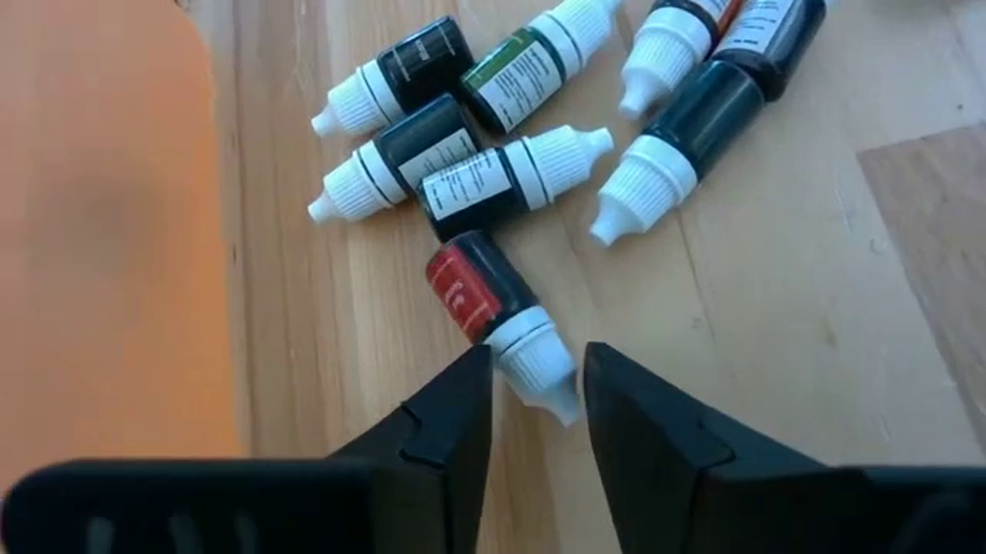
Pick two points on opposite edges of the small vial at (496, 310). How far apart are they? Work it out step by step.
Real size ≈ 5.0 cm
Endpoints: (446, 243), (577, 417)
Size in the image = √((577 − 446)² + (417 − 243)²) = 218 px
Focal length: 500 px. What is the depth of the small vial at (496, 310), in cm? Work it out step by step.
Depth = focal length × real size / size in the image = 500 × 5.0 / 218 = 11.5 cm
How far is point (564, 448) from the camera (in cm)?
11.6
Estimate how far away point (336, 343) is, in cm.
13.4
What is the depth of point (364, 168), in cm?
12.6
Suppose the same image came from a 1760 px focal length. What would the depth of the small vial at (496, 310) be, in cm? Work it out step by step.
Depth = focal length × real size / size in the image = 1760 × 5.0 / 218 = 40.4 cm
